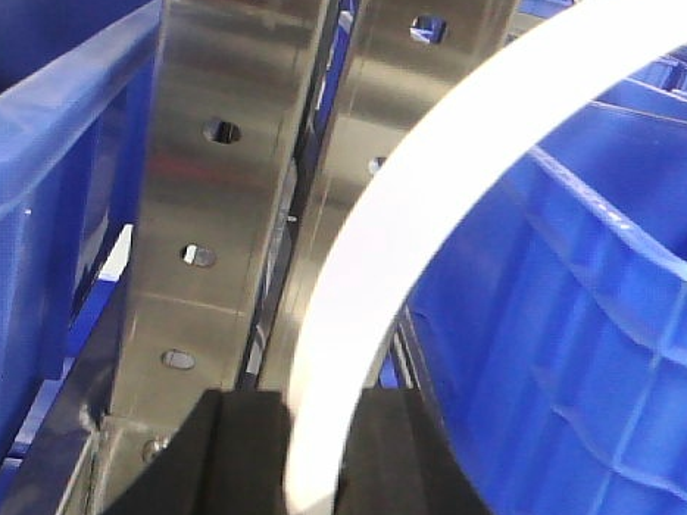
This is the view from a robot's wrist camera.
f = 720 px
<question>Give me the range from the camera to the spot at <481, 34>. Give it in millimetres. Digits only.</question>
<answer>226</answer>
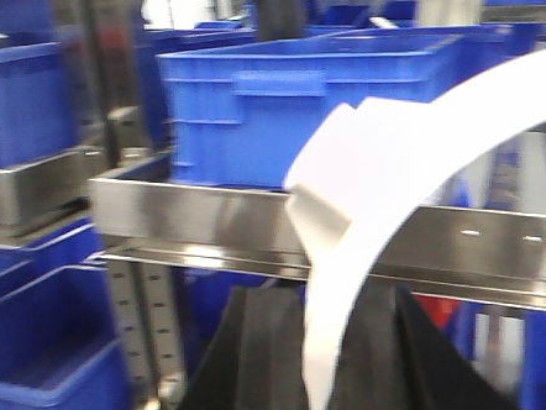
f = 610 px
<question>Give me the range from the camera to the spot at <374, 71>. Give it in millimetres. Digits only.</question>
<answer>655</answer>
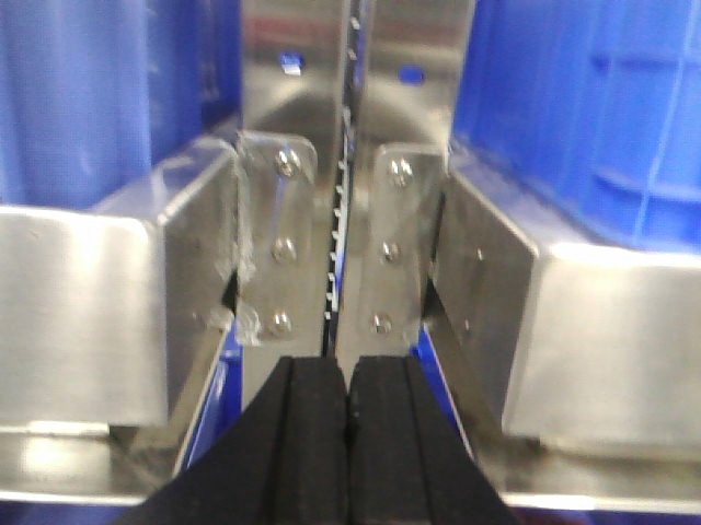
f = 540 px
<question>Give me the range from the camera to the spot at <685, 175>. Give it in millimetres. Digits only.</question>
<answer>227</answer>
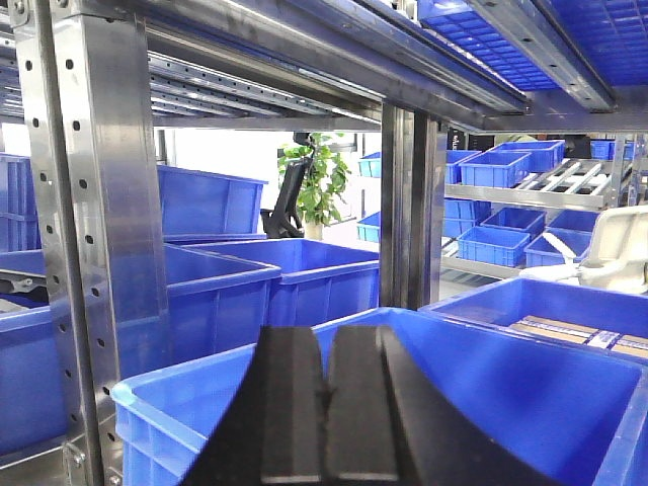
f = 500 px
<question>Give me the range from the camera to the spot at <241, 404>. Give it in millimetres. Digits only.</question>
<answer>84</answer>
